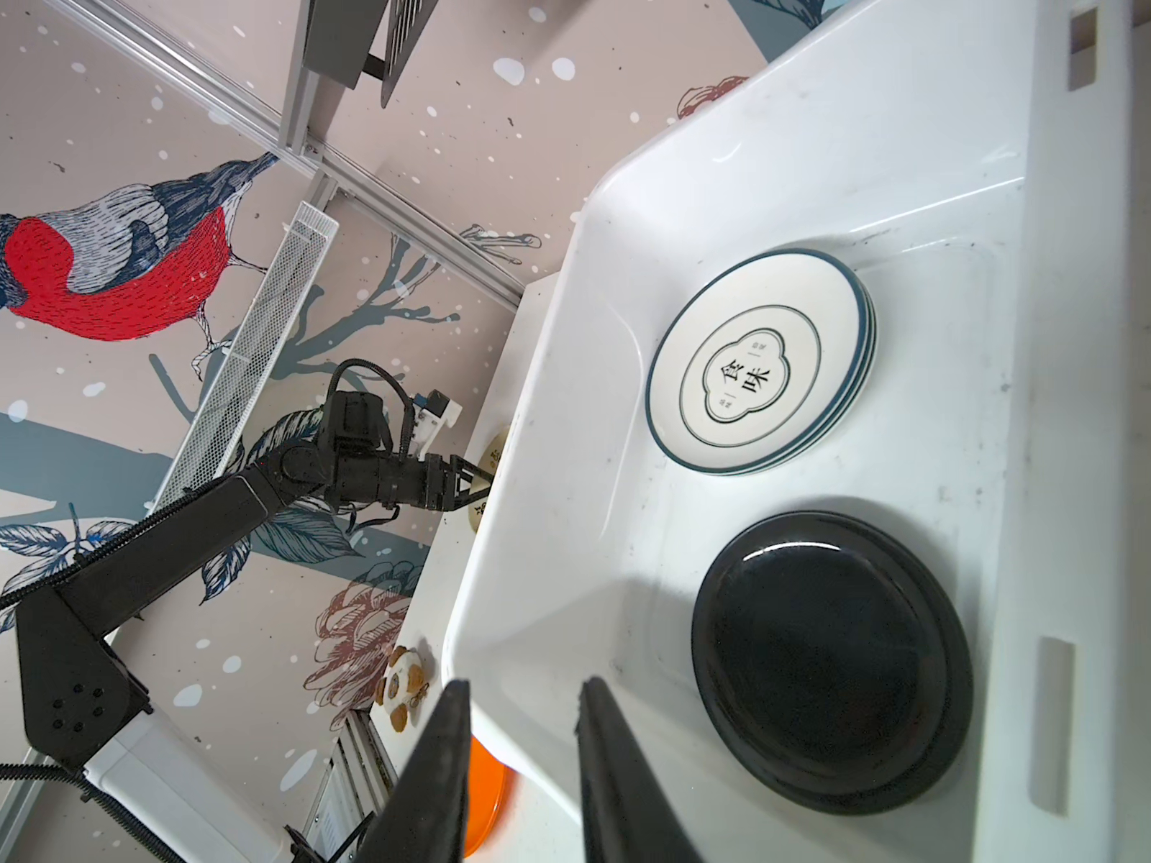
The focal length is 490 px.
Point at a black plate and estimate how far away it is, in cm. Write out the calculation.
Location: (830, 642)
Edges: (727, 745), (936, 581)
Span in pixels = √((936 − 727)² + (745 − 581)²) = 266 px
Physical span ≈ 14.2 cm
Distance from the camera = focal length × physical span / span in pixels = 490 × 14.2 / 266 = 26.2 cm
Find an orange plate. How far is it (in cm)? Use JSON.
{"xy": [490, 786], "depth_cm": 46.8}
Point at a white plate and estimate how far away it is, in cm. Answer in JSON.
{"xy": [763, 354], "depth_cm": 38.2}
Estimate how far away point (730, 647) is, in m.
0.32
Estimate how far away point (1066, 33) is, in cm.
17.4
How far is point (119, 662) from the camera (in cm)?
40.6
